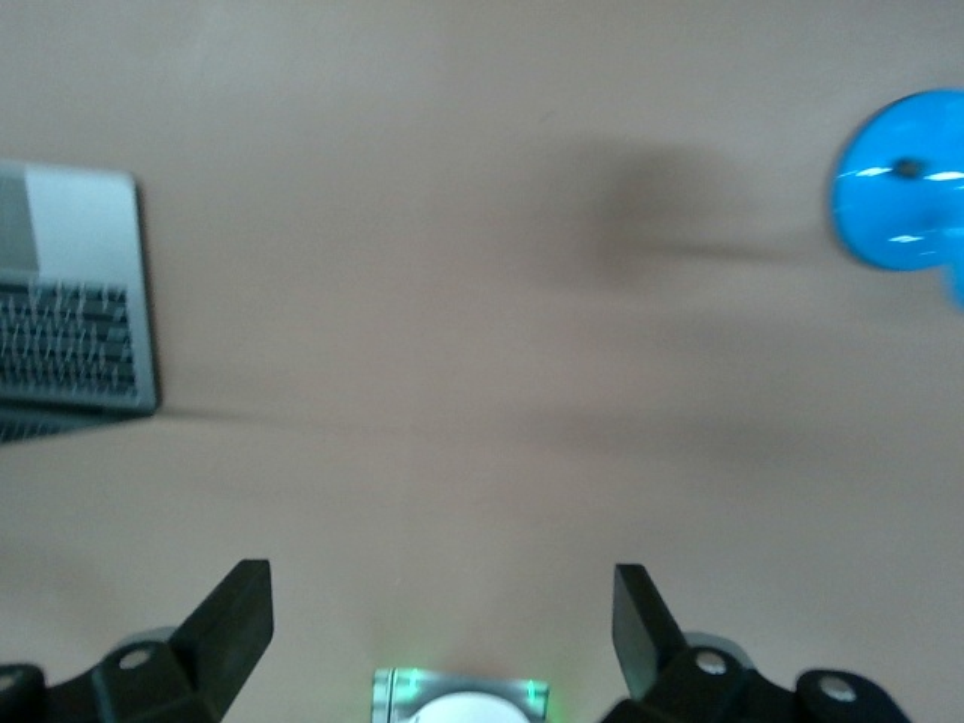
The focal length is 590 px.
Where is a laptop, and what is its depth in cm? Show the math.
Pixel: (76, 320)
Opposite edges: (79, 169), (79, 428)
Size in pixels = 428 - 169 = 259 px
True size ≈ 23.3 cm
Depth = focal length × true size / size in pixels = 590 × 23.3 / 259 = 53.1 cm
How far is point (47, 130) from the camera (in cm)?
46.0
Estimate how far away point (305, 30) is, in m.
0.437
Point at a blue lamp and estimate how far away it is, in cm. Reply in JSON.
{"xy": [898, 181], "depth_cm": 45.8}
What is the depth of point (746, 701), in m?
0.097
